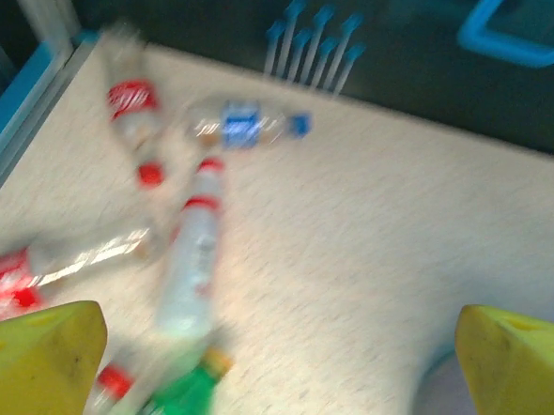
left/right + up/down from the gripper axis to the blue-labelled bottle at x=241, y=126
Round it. The sideways and vertical offset from the gripper's axis to the blue-labelled bottle at x=241, y=126 is 0.05 metres to the left and 0.06 metres down.
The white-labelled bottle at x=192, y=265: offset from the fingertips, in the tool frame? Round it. Move 0.09 metres to the left, 0.16 metres down and 0.22 metres forward.
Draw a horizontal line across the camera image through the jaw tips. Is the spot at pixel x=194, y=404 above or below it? In the camera image, the spot at pixel x=194, y=404 is below the jaw tips.
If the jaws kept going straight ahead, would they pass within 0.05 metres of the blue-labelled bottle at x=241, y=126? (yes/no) No
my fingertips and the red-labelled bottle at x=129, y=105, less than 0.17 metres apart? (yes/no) No
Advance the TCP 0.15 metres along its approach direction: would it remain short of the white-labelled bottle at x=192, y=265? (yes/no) Yes
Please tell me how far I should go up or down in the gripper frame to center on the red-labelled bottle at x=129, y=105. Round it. The TCP, moving up or down in the gripper frame to center on the red-labelled bottle at x=129, y=105, needs to go 0.04 metres down.
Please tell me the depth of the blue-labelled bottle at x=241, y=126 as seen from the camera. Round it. It's roughly 0.45 metres from the lens.
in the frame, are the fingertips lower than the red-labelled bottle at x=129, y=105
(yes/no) Yes.
